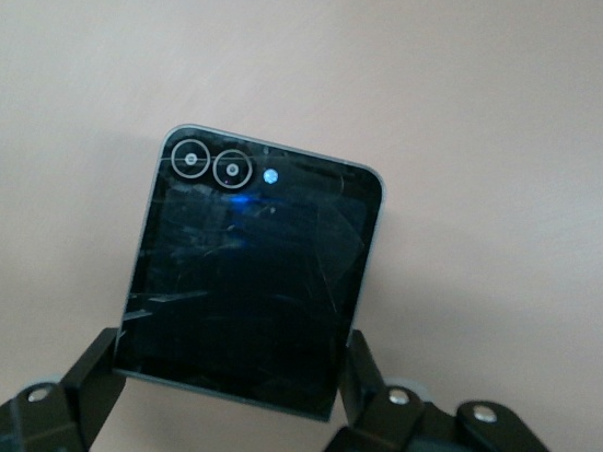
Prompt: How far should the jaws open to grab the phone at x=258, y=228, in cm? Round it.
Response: About 7 cm.

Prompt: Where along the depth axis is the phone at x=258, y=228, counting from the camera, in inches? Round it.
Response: About 5 in.

